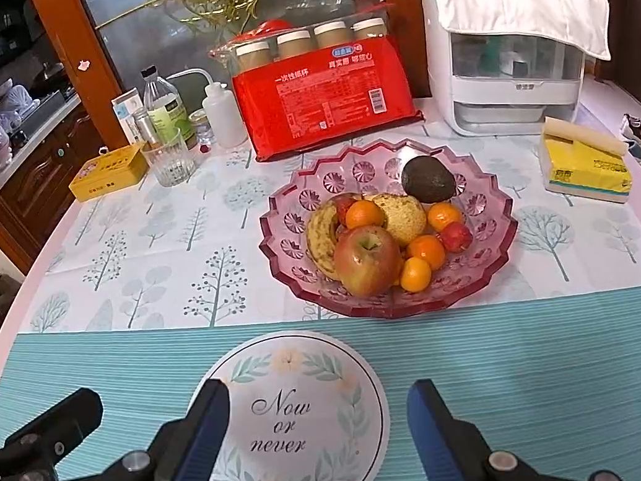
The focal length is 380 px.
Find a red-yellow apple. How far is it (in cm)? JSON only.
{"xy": [368, 259], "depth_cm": 33.8}
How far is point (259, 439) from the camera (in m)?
0.337
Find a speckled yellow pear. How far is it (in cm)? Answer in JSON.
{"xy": [404, 217], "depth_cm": 39.8}
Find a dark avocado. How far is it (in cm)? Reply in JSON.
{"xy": [428, 178], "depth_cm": 39.7}
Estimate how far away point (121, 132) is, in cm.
78.0
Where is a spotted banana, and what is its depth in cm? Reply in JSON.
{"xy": [320, 236], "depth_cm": 41.1}
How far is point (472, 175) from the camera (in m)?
0.415
